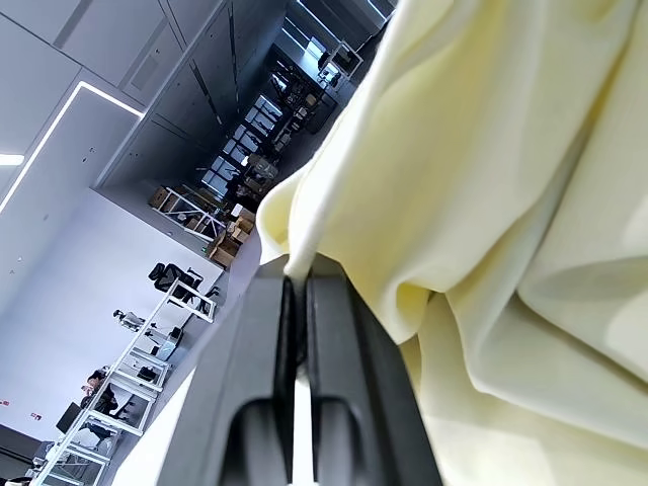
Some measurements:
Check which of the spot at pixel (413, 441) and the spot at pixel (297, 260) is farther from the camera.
spot at pixel (297, 260)
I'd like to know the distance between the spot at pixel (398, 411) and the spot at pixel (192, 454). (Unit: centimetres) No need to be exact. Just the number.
4
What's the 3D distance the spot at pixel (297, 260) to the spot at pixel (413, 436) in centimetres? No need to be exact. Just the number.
4
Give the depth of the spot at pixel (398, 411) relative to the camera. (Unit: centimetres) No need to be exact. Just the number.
6
